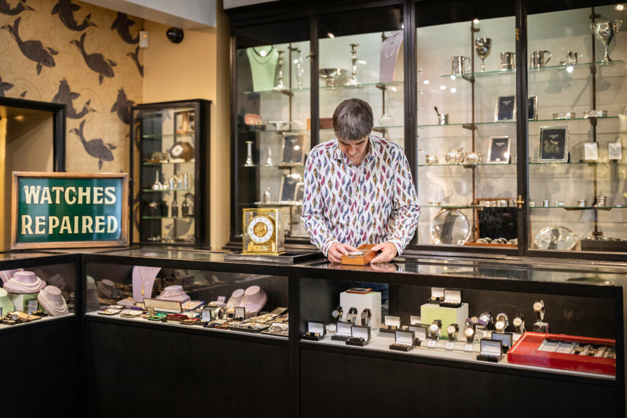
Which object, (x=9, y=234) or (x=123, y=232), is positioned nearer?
(x=123, y=232)

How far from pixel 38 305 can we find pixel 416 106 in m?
2.59

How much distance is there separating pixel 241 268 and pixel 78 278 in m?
1.04

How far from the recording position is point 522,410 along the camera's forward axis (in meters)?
1.61

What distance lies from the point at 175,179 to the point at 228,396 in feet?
9.26

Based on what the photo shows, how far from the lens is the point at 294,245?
4.12 meters

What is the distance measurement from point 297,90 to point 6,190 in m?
2.40

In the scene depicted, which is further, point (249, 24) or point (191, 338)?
point (249, 24)

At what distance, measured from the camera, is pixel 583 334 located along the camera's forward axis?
66.0 inches

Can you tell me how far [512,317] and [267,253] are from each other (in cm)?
92

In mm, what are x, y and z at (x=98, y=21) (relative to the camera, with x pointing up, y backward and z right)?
(1540, -4617, -1764)

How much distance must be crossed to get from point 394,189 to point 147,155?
9.54 feet

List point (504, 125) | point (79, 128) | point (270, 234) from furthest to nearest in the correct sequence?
point (79, 128) → point (504, 125) → point (270, 234)

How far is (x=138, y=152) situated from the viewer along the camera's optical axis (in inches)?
188

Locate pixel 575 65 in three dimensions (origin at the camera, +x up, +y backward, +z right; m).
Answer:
(0.93, -3.62, 1.68)

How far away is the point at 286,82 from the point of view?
14.7 feet

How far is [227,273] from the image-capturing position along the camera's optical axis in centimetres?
225

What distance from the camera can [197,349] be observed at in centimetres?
224

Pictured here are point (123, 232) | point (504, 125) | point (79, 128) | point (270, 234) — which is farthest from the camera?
point (79, 128)

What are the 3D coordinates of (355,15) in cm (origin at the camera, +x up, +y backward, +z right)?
(138, -401, 30)

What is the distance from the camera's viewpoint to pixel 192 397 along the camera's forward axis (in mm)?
2240

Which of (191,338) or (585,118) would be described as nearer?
(191,338)

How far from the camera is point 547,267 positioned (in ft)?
6.11
